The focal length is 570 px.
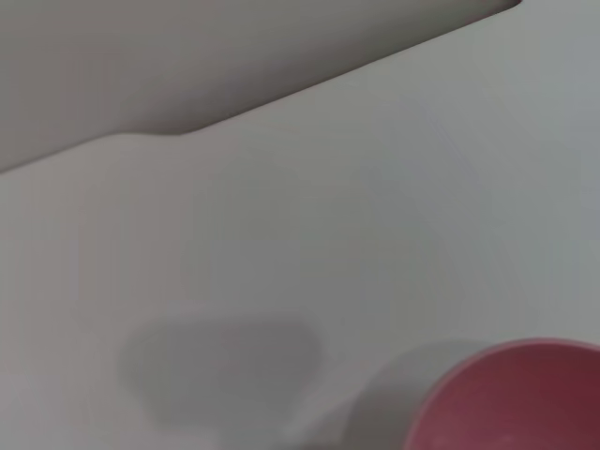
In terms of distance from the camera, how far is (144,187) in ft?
1.220

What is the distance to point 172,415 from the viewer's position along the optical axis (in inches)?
11.44

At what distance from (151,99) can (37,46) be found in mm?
84

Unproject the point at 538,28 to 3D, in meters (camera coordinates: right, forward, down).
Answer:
(0.197, 0.465, -0.161)

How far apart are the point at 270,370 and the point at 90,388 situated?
0.093m

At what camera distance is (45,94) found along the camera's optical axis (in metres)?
0.358

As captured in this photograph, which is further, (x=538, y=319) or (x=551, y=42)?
(x=551, y=42)

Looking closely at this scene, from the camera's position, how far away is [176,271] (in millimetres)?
337

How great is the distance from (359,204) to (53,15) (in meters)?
0.210

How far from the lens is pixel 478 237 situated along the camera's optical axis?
0.353 m

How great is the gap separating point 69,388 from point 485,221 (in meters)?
0.258

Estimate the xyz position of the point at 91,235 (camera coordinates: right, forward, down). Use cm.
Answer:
(-12.3, 35.1, 0.5)

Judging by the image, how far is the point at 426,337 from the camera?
1.036ft

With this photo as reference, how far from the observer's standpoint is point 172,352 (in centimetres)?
30.9

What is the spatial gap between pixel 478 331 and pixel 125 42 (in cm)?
27.3

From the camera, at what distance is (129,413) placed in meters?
0.291

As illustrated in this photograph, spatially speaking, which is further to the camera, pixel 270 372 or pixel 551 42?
pixel 551 42

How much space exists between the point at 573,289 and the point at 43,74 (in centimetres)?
33.8

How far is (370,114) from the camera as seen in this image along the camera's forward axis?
0.410 meters

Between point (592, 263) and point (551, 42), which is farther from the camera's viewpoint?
point (551, 42)

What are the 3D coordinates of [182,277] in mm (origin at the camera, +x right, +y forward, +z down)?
(-65, 335, 29)
